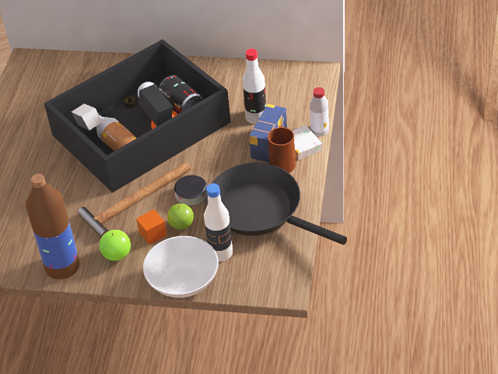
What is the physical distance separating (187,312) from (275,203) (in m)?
0.796

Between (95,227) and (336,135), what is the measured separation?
957mm

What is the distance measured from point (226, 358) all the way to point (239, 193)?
712 millimetres

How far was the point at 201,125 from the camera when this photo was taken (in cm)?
300.9

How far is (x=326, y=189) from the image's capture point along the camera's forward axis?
363.3cm

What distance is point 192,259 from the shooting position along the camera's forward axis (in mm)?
2732

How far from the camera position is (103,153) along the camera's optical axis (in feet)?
9.372

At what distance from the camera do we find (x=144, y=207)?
2.881m

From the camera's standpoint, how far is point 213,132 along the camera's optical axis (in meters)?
3.061

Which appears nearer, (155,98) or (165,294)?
(165,294)

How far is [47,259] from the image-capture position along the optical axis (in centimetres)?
268.4

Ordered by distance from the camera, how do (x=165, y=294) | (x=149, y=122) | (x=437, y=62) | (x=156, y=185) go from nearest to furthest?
(x=165, y=294)
(x=156, y=185)
(x=149, y=122)
(x=437, y=62)

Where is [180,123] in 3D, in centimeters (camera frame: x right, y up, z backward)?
(-18.3, 16.9, -294.9)

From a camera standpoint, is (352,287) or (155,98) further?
(352,287)

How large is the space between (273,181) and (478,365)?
92.5 cm

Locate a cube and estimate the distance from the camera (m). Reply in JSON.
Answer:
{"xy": [151, 227], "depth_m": 2.761}

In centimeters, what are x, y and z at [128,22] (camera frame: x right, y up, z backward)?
(-35.2, 47.9, -324.2)

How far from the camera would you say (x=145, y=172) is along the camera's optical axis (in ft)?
9.731
